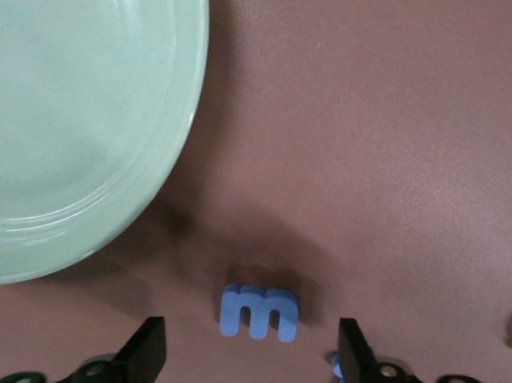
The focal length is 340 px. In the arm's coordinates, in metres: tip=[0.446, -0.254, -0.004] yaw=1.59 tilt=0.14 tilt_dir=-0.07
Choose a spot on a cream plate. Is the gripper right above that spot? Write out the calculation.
Cream plate: pixel (96, 78)
Where the gripper would land: (252, 335)
Error right in the image ≈ -0.059 m
Error up in the image ≈ 0.121 m
Image right, in the arm's axes = (cos(yaw), sin(yaw)) = (cos(1.59), sin(1.59)) = (-0.019, 1.000)
Image up, in the arm's axes = (-sin(yaw), cos(yaw)) = (-1.000, -0.019)
Move = error right × image right + error up × image up = -0.059 × (-0.019, 1.000) + 0.121 × (-1.000, -0.019) = (-0.120, -0.061) m
New position = tip + move = (0.446, -0.254) + (-0.120, -0.061) = (0.326, -0.315) m
Length of the move = √((-0.120)² + (-0.061)²) = 0.135 m
Lined up (within 0.02 m)? 0.135 ≥ 0.02, so no
